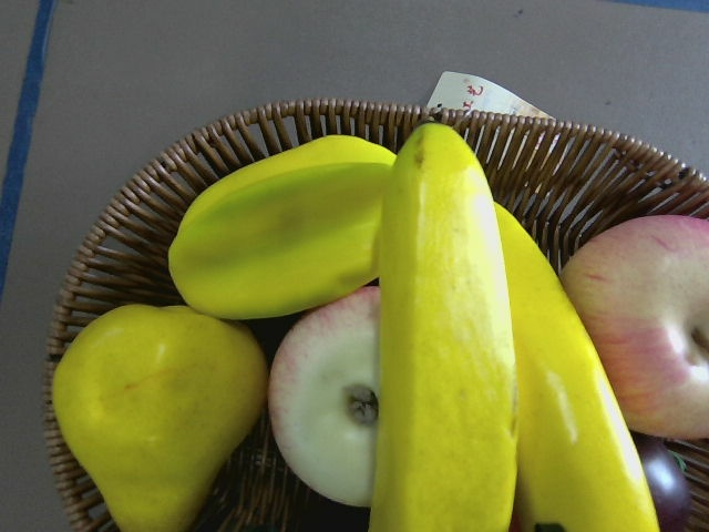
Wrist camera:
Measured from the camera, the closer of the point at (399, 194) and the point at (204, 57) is the point at (399, 194).
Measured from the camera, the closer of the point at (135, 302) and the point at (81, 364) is the point at (81, 364).
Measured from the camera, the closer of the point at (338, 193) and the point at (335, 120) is the point at (338, 193).
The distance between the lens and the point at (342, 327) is eighteen centimetres.
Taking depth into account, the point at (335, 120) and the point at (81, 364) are thirteen centimetres apart.
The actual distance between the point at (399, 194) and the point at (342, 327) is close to five centimetres.
